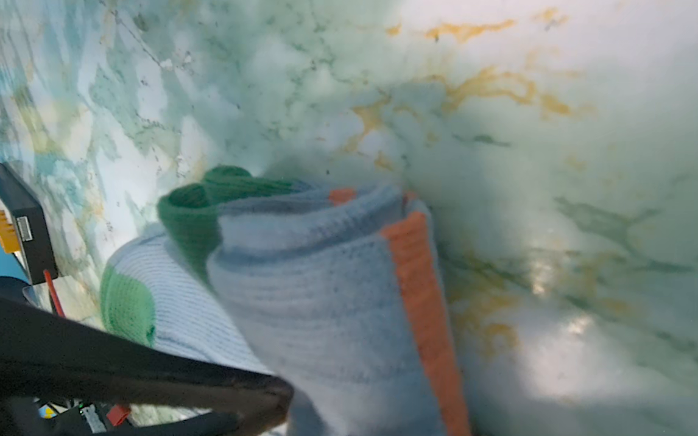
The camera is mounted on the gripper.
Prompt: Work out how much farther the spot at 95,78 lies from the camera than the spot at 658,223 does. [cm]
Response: I'd say 16.9 centimetres.

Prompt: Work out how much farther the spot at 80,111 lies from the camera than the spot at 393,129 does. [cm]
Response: I'd say 16.6 centimetres.

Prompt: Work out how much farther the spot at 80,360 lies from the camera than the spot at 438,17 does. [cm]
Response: I'd say 2.1 centimetres.

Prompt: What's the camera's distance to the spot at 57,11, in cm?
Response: Its depth is about 24.3 centimetres.

